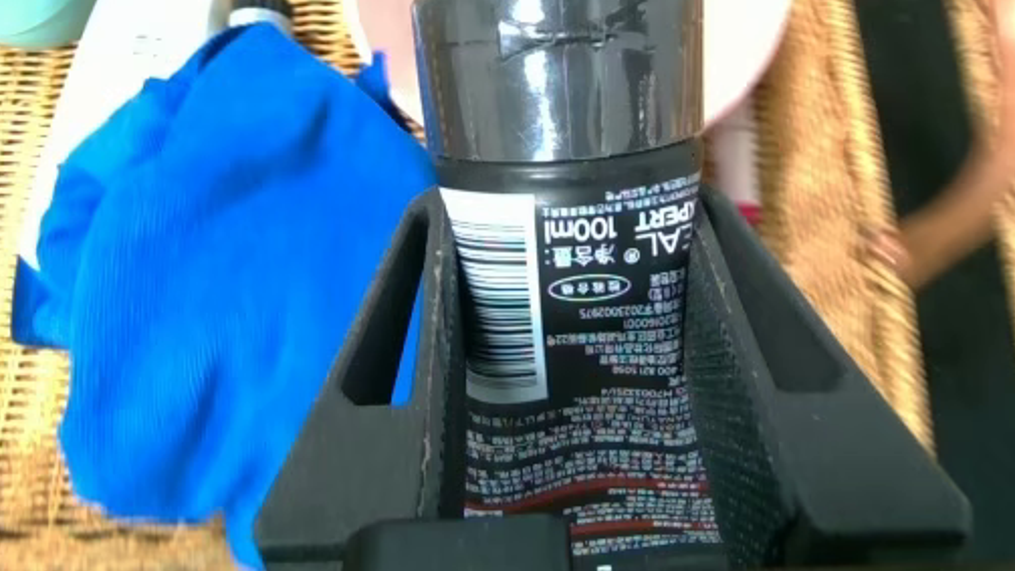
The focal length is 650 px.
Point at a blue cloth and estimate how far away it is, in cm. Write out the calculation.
Location: (235, 190)
Opposite edges: (100, 503), (302, 49)
Apparent size = √((302 − 100)² + (503 − 49)²) = 497 px
True size ≈ 14.1 cm
Depth = focal length × true size ÷ apparent size = 650 × 14.1 ÷ 497 = 18.4 cm
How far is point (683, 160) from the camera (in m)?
0.104
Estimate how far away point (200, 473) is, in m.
0.174
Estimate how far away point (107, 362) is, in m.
0.168
